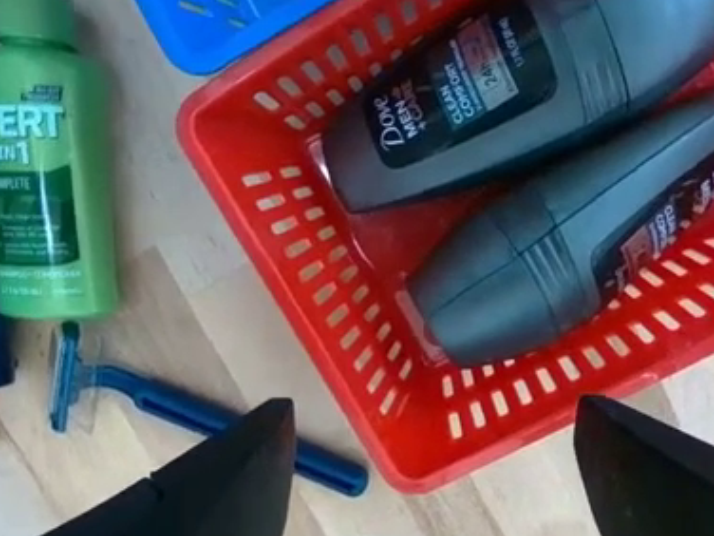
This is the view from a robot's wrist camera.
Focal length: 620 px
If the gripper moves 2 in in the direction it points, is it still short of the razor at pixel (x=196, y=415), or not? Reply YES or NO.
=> YES.
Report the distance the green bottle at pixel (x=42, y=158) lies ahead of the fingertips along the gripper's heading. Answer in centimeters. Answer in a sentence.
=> To be level with the green bottle at pixel (x=42, y=158), the gripper must still advance 9 cm.
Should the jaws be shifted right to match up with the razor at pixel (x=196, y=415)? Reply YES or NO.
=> NO.
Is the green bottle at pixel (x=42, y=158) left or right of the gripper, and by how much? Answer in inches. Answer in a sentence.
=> For the fingers to line up with the green bottle at pixel (x=42, y=158), the hand should shift 4 in to the left.
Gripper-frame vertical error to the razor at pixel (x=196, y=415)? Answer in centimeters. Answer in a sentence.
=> The up/down move of the end effector in its own frame that lines it up with the razor at pixel (x=196, y=415) is 5 cm down.
